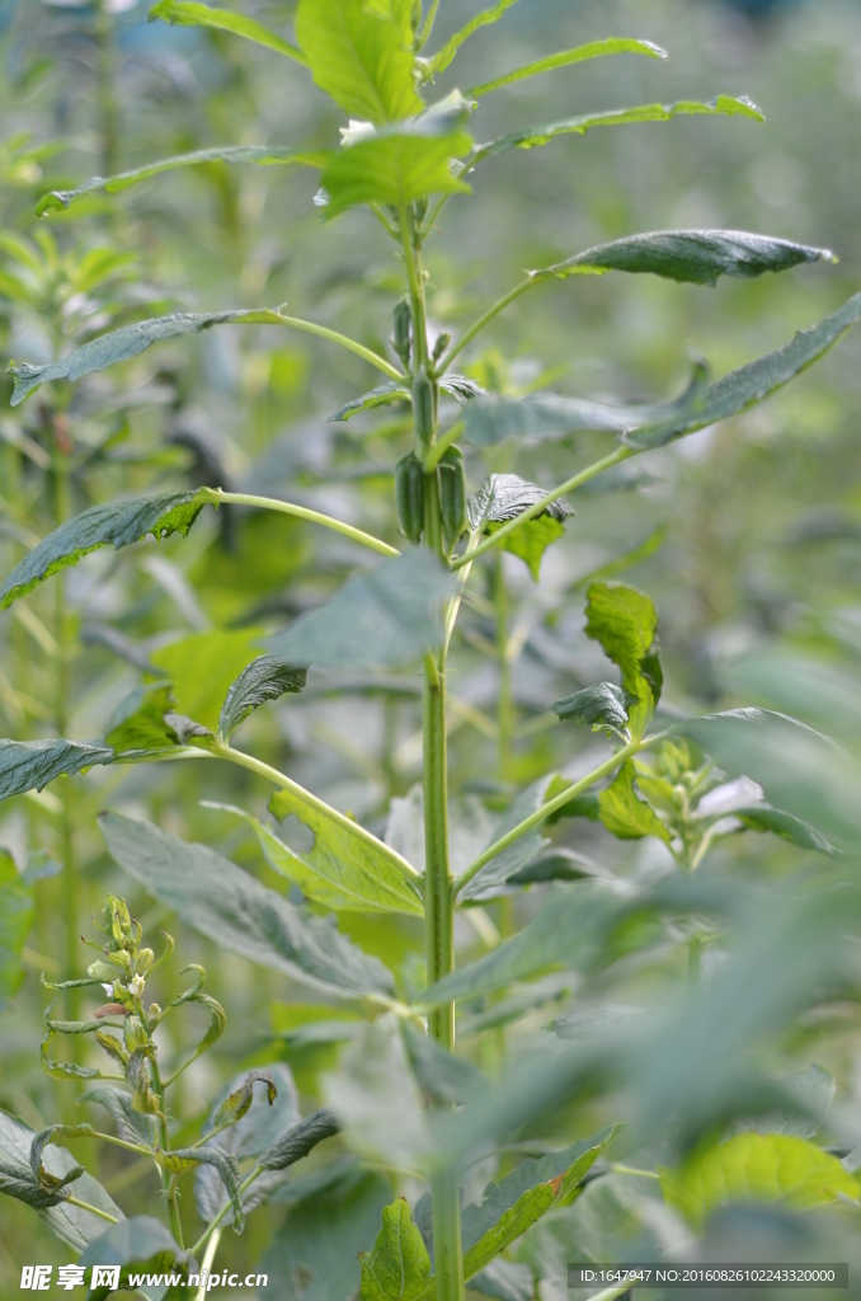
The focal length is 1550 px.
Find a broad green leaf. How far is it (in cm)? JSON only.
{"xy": [691, 257], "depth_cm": 38.2}
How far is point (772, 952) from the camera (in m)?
0.262
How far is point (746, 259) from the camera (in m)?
0.385
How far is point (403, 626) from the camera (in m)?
0.308
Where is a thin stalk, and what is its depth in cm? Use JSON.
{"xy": [300, 513], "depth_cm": 39.4}
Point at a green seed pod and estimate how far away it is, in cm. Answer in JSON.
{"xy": [451, 494], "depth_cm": 39.2}
